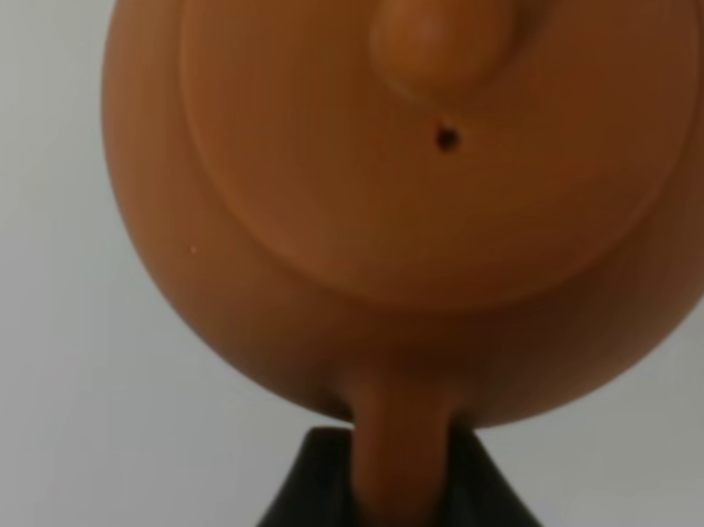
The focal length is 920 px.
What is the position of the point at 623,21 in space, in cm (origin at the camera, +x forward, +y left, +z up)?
(9.5, -2.8, 2.5)

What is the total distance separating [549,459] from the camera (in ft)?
1.065

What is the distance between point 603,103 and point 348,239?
30 mm

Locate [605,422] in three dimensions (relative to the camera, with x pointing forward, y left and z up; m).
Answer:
(0.325, -0.089, -0.056)

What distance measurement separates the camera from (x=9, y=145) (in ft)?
1.180

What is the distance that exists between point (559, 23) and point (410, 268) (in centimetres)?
3.0

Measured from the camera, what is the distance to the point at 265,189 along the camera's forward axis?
0.092 meters

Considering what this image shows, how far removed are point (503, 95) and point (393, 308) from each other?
0.081 feet

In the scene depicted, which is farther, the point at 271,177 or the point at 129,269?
the point at 129,269

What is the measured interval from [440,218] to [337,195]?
0.034 ft

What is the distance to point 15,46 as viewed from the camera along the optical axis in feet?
1.200

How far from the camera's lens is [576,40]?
9.5 cm

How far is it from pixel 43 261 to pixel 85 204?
0.027 m

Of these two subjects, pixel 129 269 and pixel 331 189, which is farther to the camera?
pixel 129 269

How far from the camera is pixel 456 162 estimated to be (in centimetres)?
9.2

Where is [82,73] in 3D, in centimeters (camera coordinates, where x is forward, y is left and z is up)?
(36.2, 10.6, 7.5)

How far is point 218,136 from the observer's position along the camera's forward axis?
0.094 meters

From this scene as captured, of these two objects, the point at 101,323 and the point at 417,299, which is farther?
the point at 101,323

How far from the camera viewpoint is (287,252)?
0.092 meters

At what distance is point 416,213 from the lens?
9.1 centimetres
